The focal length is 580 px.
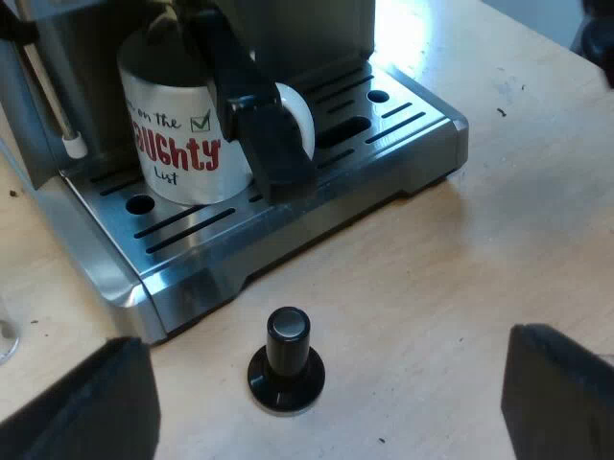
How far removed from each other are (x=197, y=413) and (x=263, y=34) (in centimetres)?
28.0

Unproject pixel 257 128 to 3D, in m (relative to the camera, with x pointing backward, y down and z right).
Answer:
(-0.241, -0.048, -0.024)

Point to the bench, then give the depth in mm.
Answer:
(480, 268), 451 mm

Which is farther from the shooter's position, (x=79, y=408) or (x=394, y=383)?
(x=394, y=383)

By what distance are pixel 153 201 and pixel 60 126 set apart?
0.07 m

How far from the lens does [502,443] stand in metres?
0.36

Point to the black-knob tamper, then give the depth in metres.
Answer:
[285, 362], 0.340 metres

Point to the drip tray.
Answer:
(192, 230)

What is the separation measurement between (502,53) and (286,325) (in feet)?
1.56

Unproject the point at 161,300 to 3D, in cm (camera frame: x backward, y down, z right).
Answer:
(-36.0, 3.5, -9.4)

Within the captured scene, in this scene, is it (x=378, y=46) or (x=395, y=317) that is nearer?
(x=395, y=317)

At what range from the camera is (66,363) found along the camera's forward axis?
1.239 ft

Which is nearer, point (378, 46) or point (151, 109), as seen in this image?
point (151, 109)

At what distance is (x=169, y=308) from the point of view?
1.203 feet

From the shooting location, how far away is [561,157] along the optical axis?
0.54 metres

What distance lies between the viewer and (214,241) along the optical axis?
380mm

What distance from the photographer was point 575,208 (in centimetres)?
50.1

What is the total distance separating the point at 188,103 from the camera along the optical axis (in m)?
0.33

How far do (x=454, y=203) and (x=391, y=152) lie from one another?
0.278ft

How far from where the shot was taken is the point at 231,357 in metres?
0.39
